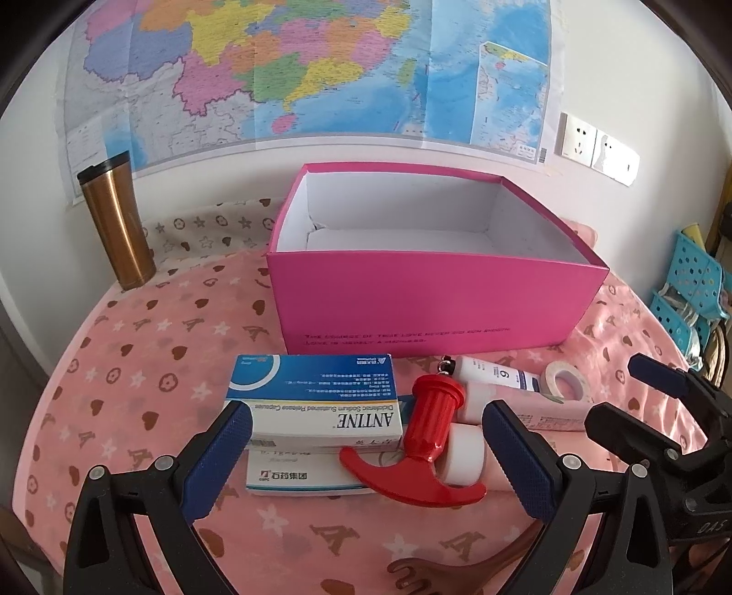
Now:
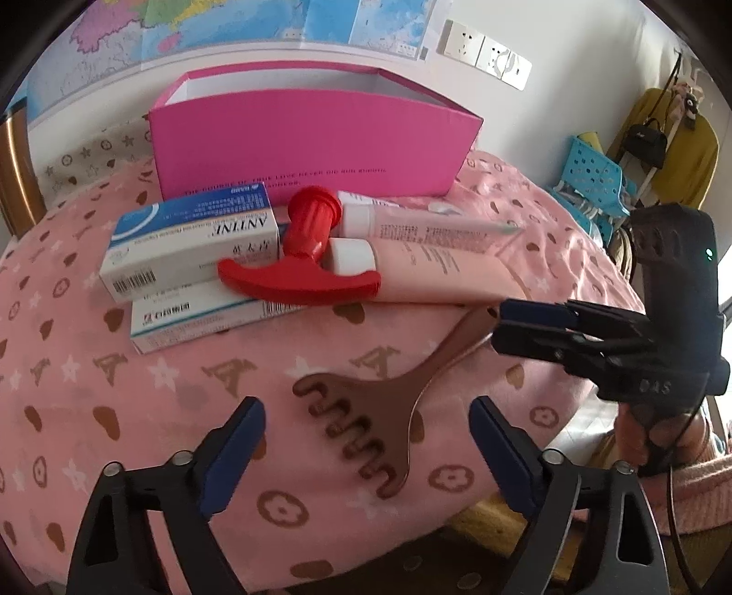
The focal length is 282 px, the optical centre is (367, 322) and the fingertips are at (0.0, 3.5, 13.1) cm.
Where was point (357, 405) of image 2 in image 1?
[436, 584]
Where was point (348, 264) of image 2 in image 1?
[460, 468]
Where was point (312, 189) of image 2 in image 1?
[438, 379]
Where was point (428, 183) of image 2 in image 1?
[547, 333]
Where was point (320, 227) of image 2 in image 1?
[441, 426]
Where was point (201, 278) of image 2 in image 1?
[321, 451]
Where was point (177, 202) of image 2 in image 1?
[300, 362]
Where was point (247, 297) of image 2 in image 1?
[363, 483]
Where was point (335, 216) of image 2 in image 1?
[457, 405]
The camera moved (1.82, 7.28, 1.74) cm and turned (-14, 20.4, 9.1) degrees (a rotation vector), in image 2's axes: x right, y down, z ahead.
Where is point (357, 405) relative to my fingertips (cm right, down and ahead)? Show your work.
Same point in image 1: (436, 584)
Lens distortion: too large to triangulate
Depth ≈ 12.7 cm
Right of the camera ≈ -0.5 cm
Down from the camera ≈ 3.9 cm
Offset = (right, down, depth) - fingertips = (-0.5, 3.9, 12.7) - (0.0, 3.5, 13.1) = (-0.5, 0.4, -0.4) cm
Between the fingers? yes
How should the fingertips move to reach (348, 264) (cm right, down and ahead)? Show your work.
Same point in image 1: (460, 468)
Lens distortion: too large to triangulate
Depth ≈ 15.2 cm
Right of the camera = (x - centre x) * depth / focal length = (348 - 367) * 15.2 / 282 = -1.0 cm
Down from the camera = (y - centre y) * depth / focal length = (264 - 322) * 15.2 / 282 = -3.1 cm
Offset = (right, down, depth) - fingertips = (-1.0, -3.1, 15.2) - (0.0, 3.5, 13.1) = (-1.0, -6.6, 2.1) cm
Between the fingers? no
